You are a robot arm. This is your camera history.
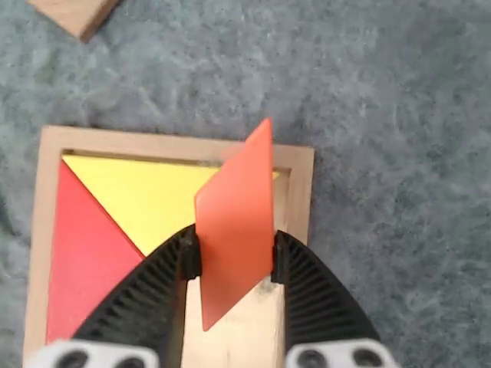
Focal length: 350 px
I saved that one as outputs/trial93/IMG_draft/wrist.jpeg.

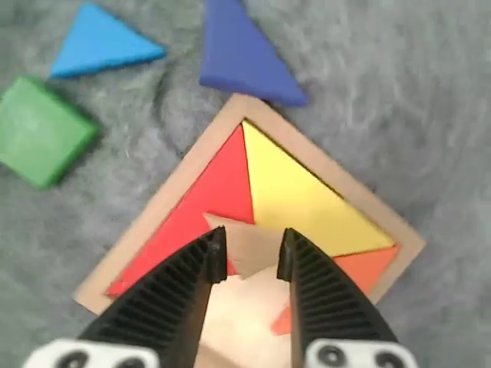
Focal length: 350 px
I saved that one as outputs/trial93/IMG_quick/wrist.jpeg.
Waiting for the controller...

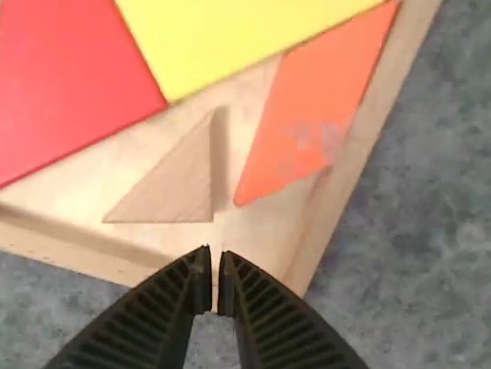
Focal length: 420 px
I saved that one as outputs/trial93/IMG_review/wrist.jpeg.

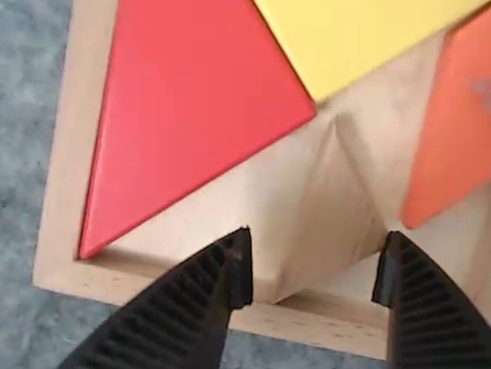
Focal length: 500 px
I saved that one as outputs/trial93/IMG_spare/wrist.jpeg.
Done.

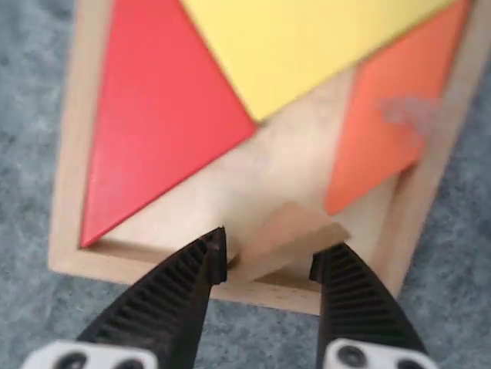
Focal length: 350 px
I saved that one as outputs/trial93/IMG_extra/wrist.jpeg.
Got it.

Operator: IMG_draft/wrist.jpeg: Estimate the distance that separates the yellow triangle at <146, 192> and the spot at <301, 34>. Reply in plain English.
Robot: Going straight from the yellow triangle at <146, 192> to the spot at <301, 34> covers 10.2cm.
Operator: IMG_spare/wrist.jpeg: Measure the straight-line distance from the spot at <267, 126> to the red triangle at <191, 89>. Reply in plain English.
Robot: As the crow flies, the spot at <267, 126> to the red triangle at <191, 89> is 2.0cm.
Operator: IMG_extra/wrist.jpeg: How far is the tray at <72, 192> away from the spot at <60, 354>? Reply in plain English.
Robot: A straight line from the tray at <72, 192> to the spot at <60, 354> would be 5.7cm long.
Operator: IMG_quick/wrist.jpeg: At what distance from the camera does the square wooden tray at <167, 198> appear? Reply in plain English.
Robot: The square wooden tray at <167, 198> has a depth from the camera of 15.6cm.
